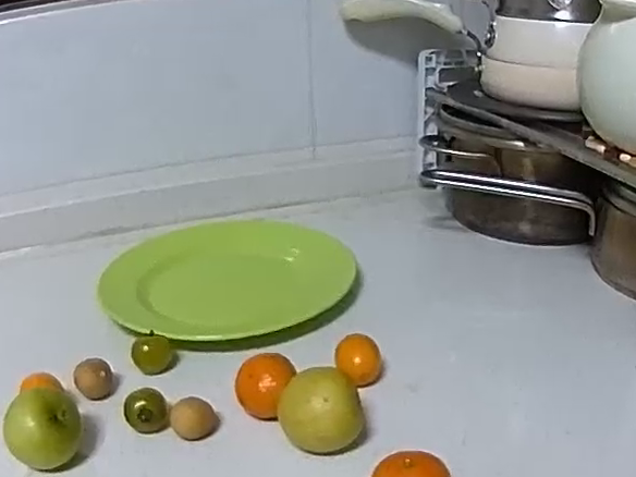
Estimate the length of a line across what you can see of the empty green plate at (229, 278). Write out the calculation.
True span ≈ 22.3 cm
Opposite edges: (96, 294), (359, 273)
Span in pixels = √((359 - 96)² + (294 - 273)²) = 264 px
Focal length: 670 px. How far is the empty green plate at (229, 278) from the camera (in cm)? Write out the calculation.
Distance from the camera = focal length · true span / span in pixels = 670 · 22.3 / 264 = 56.6 cm
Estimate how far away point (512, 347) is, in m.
0.491
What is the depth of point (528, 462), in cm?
37.8
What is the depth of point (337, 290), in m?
0.535
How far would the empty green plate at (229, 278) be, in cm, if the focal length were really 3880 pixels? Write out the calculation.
Distance from the camera = focal length · true span / span in pixels = 3880 · 22.3 / 264 = 327.7 cm
